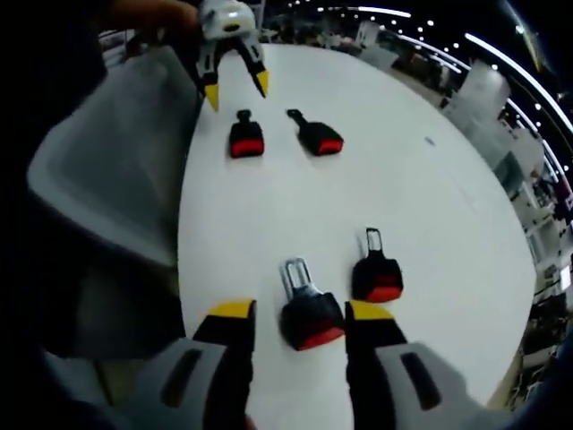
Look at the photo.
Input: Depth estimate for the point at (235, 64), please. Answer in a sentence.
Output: From where the picture was taken, the point at (235, 64) is about 57.4 centimeters away.
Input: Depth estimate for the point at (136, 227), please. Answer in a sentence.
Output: From where the picture was taken, the point at (136, 227) is about 14.1 centimeters away.
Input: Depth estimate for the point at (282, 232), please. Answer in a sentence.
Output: From where the picture was taken, the point at (282, 232) is about 20.9 centimeters away.
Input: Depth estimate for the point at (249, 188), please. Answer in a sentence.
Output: From where the picture was taken, the point at (249, 188) is about 23.4 centimeters away.
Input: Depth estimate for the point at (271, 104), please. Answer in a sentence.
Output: From where the picture was taken, the point at (271, 104) is about 36.7 centimeters away.
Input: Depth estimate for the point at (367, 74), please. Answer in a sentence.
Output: From where the picture was taken, the point at (367, 74) is about 77.2 centimeters away.
